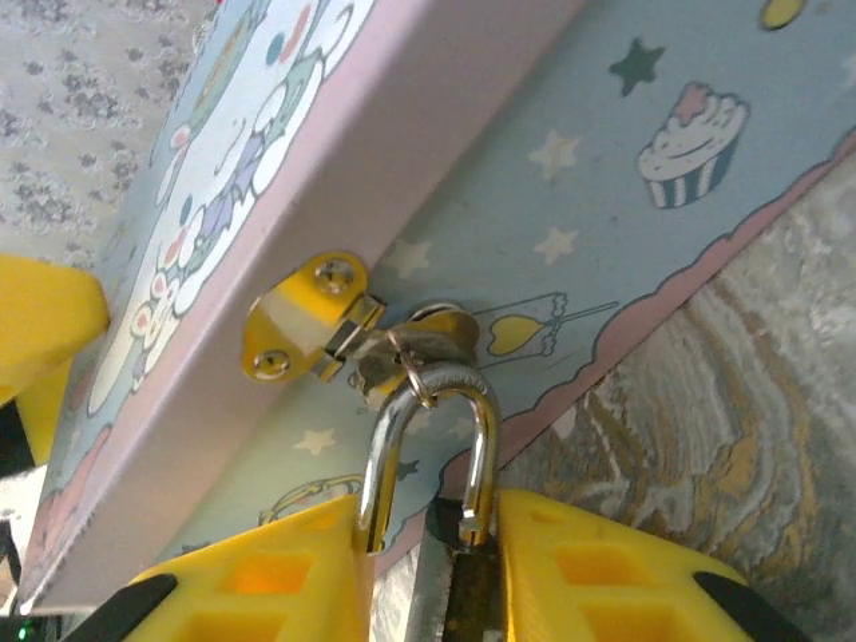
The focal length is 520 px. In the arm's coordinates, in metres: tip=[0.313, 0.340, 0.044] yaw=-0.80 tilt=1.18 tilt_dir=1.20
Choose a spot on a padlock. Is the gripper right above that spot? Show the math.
Padlock: at (459, 567)
Where the gripper would land: (454, 522)
Gap right in the picture ≈ 0.000 m
Gap up in the picture ≈ -0.007 m
Picture right, in the arm's axes = (cos(yaw), sin(yaw)) = (cos(-0.80), sin(-0.80)) = (0.697, -0.717)
Picture up, in the arm's axes = (-sin(yaw), cos(yaw)) = (0.717, 0.697)
Move = gap right × picture right + gap up × picture up = 0.000 × (0.697, -0.717) + (-0.007) × (0.717, 0.697) = (-0.005, -0.005) m
Target = tip + move = (0.313, 0.340) + (-0.005, -0.005) = (0.308, 0.335) m
Length of the move = √((-0.005)² + (-0.005)²) = 0.007 m
Lined up (within 0.02 m)? 0.007 < 0.02, so yes
